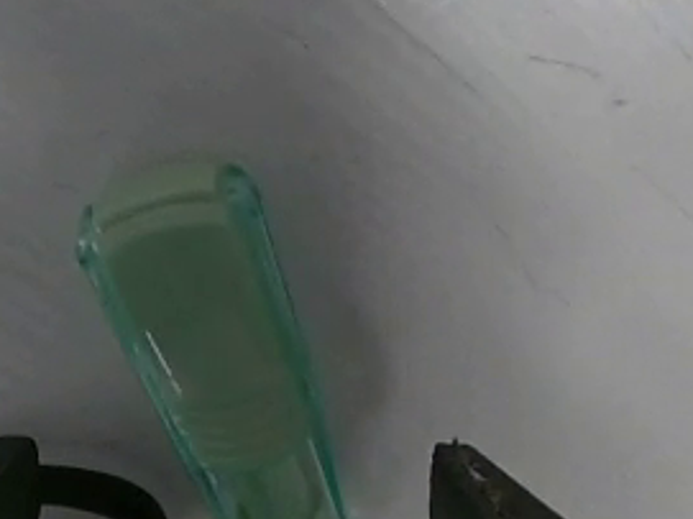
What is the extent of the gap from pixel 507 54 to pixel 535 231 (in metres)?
0.03

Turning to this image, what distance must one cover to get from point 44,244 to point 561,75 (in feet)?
0.26

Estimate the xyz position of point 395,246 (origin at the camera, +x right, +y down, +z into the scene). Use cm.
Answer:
(0.7, -0.2, 15.8)

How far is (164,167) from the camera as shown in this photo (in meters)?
0.15

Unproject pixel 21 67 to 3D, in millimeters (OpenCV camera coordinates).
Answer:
(-45, -27, 139)

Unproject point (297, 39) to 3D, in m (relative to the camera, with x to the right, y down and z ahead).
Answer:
(-0.007, -0.030, 0.142)

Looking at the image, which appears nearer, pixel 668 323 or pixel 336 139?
pixel 336 139

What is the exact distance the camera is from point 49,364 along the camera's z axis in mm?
162

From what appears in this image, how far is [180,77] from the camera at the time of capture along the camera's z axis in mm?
142

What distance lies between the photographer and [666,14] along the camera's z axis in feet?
0.48

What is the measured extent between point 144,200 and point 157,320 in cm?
1.7

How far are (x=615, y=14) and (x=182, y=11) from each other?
59 millimetres

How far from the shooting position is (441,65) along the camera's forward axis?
0.14m

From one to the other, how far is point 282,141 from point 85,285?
3.9 centimetres

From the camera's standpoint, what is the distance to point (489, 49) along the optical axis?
0.14 m

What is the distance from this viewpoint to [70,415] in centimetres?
16.7

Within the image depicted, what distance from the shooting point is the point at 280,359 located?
152mm

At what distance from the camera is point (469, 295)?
0.537 ft

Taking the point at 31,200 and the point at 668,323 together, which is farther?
the point at 668,323
